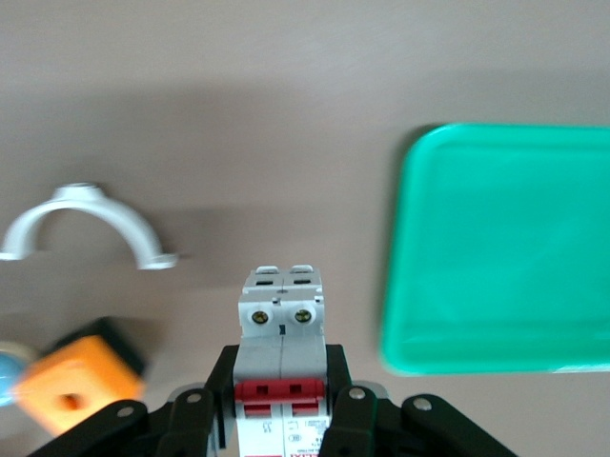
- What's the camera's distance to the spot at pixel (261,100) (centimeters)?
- About 30.8 cm.
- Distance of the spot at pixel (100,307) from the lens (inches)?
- 14.6 in.
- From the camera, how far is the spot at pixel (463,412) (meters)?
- The camera is 0.462 m from the spot at pixel (463,412).
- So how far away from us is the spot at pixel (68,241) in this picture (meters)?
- 0.342 m or so.
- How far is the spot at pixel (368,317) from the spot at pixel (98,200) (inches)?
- My estimate is 11.3 in.
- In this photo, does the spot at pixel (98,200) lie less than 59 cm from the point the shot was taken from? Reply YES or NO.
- YES
